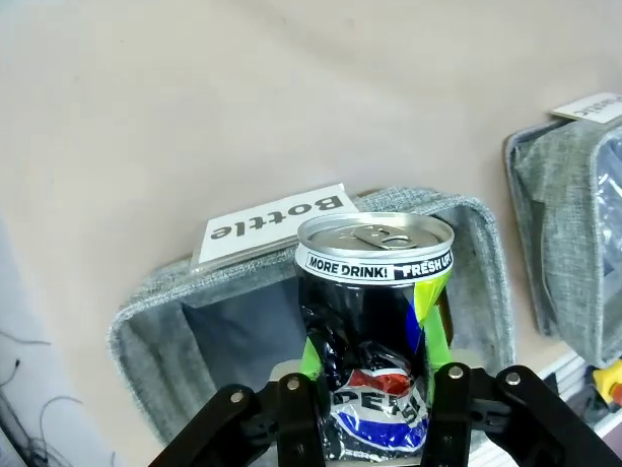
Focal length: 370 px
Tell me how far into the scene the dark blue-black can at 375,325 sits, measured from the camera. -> I'd say 10.7cm.
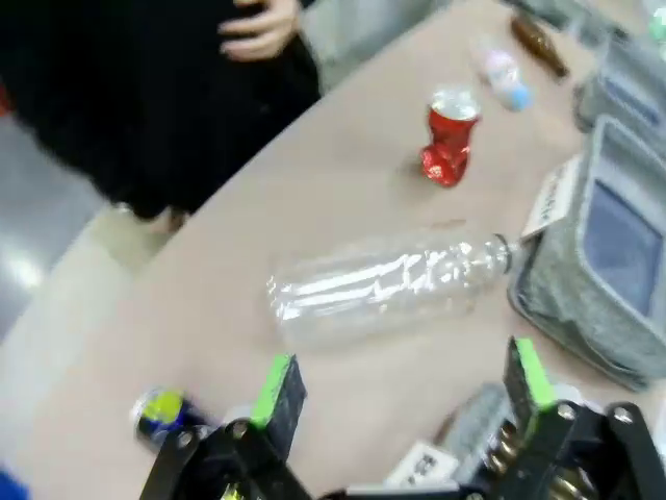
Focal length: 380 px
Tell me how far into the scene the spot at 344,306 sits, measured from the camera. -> I'd say 35.1cm.
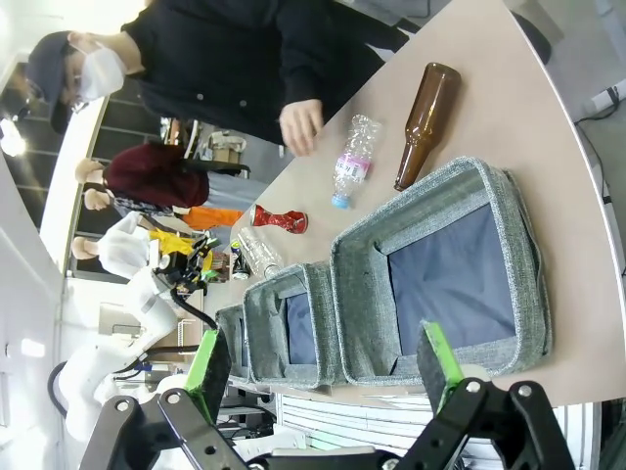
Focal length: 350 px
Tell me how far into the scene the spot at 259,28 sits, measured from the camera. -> I'd say 66.9cm.
